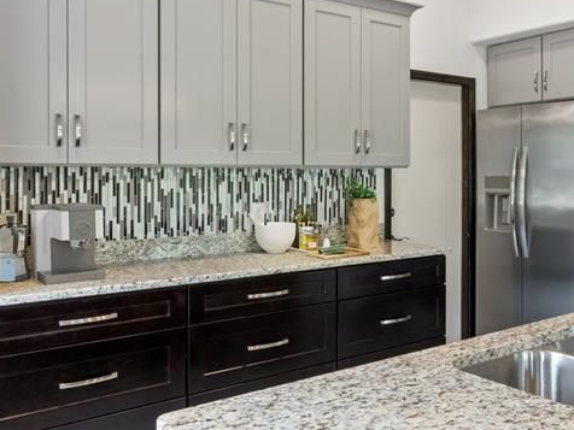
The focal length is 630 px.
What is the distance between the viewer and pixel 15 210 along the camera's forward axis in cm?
303

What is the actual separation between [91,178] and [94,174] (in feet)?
0.09

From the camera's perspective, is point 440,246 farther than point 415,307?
Yes

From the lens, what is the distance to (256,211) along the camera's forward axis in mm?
3632

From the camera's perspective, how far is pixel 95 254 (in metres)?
3.09

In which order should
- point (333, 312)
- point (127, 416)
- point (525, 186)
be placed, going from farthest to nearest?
point (525, 186)
point (333, 312)
point (127, 416)

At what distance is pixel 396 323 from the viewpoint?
131 inches

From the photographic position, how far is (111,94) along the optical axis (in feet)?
9.51

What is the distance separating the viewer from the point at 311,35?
3406 mm

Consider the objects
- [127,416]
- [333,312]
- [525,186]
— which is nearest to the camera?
[127,416]

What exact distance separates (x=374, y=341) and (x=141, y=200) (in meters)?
1.39

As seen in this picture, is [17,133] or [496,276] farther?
[496,276]

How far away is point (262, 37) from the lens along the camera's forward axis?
3.25 meters

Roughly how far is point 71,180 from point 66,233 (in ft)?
1.85

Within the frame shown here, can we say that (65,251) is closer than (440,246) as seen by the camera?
Yes

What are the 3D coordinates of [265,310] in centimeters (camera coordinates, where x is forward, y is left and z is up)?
(291, 8, -43)

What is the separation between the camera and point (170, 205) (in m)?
3.39

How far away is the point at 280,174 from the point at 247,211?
1.03ft

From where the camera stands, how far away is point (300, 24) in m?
3.37

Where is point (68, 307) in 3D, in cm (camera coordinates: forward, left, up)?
(249, 80, -34)

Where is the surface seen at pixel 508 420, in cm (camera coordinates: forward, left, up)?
(105, -38, -36)

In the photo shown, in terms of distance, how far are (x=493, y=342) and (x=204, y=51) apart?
2123mm

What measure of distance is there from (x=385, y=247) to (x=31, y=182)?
6.15ft
